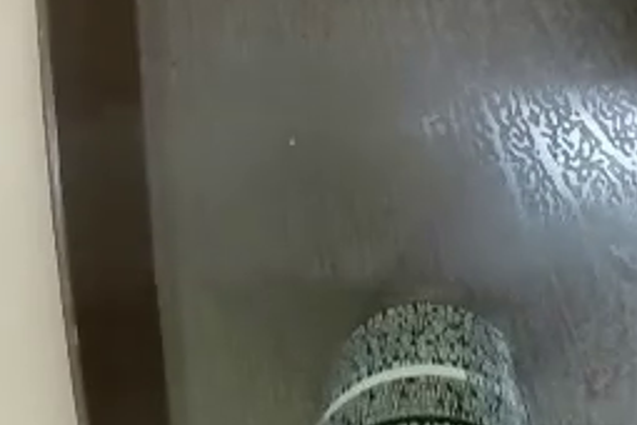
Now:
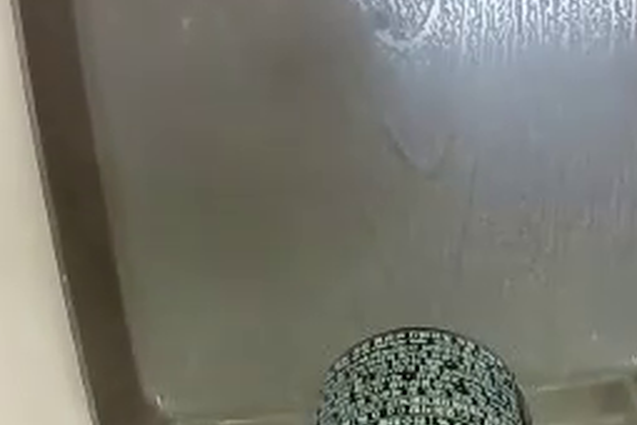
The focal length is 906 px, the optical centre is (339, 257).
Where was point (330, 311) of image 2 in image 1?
out of view
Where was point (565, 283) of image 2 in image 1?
out of view
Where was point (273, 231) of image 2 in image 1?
out of view
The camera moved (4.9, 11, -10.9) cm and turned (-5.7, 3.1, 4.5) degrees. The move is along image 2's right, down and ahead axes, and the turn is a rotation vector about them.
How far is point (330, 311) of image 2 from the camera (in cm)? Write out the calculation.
Same point in image 1: out of view, so can't triangulate
Depth by eye ≈ 40.7 cm
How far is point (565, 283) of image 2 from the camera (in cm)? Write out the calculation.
Same point in image 1: out of view, so can't triangulate
Depth by eye ≈ 40.5 cm
